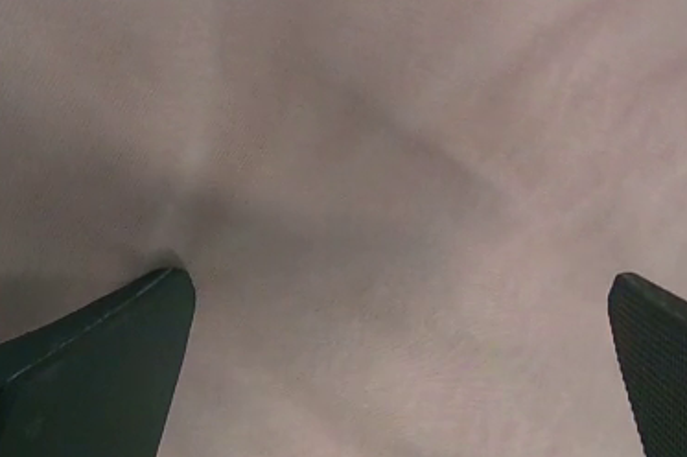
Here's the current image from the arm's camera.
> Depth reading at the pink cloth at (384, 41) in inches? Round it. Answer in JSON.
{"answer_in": 6}
